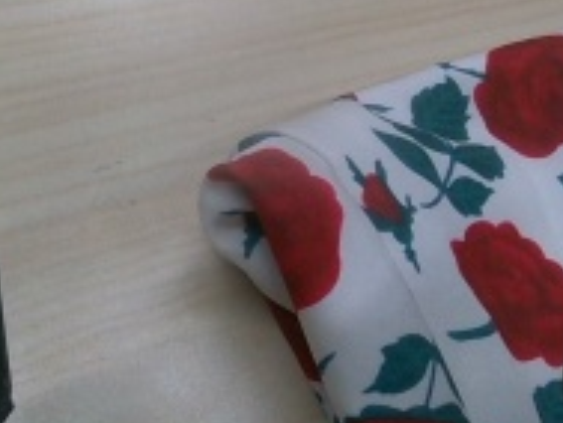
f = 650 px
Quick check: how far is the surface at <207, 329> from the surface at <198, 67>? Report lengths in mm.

71mm.

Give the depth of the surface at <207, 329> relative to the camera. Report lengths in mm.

135mm.

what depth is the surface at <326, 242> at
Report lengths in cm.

11.5cm.

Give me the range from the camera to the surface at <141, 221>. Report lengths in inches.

5.7in.

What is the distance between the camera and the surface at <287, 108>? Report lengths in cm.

16.8cm.

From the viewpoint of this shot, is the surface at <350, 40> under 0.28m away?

Yes.

